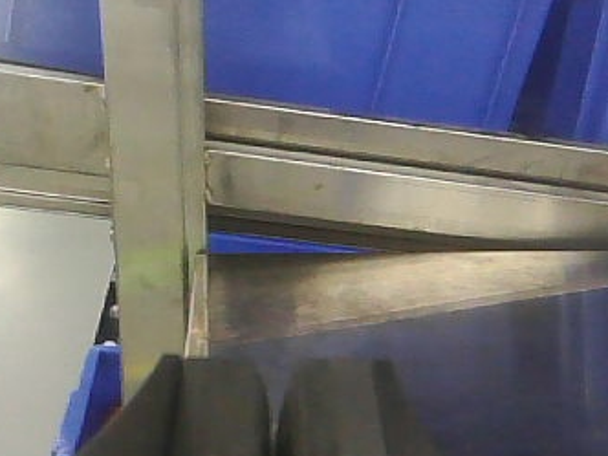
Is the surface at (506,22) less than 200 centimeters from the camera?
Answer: Yes
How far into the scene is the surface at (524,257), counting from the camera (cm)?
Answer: ~63.3 centimeters
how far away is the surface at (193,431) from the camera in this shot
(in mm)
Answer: ~95 millimeters
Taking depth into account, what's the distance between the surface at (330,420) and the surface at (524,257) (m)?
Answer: ~0.556 meters
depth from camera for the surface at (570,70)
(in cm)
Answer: ~75.8 centimeters
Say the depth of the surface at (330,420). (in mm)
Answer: ~96 millimeters
